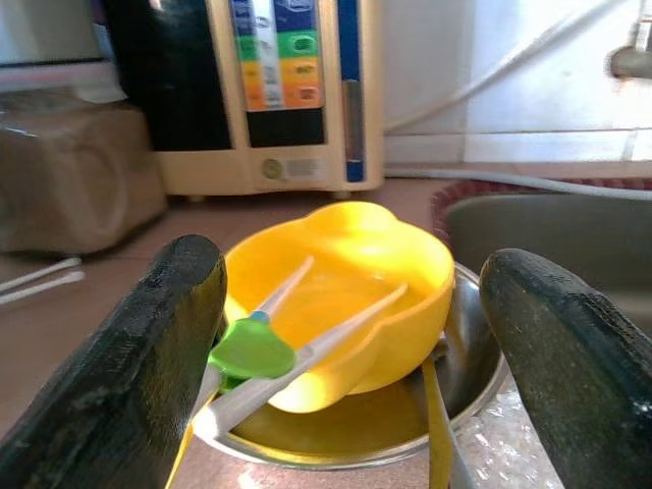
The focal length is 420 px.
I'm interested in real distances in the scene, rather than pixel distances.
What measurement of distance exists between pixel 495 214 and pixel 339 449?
35.8cm

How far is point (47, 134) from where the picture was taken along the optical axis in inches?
11.13

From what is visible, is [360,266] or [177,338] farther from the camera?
[360,266]

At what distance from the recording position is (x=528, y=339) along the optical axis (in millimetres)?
80

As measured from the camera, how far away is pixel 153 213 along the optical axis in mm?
376

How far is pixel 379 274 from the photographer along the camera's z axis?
0.775 ft

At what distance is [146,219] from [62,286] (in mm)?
90

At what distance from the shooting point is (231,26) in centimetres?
32.9

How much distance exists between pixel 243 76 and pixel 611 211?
38.4cm

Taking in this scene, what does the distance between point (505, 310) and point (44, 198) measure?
1.081 feet

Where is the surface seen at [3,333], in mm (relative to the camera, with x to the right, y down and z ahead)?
(-202, 57, 256)

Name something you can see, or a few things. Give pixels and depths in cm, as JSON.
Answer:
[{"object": "shallow steel dish", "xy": [463, 381], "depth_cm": 17.1}]

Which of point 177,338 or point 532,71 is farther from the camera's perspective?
point 532,71

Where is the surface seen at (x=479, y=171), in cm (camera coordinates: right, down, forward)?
(16.6, -7.8, 44.7)

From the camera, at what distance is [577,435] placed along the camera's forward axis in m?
0.066

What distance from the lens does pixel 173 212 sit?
408mm

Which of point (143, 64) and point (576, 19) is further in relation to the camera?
point (576, 19)

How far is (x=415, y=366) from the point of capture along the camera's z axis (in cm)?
17.3
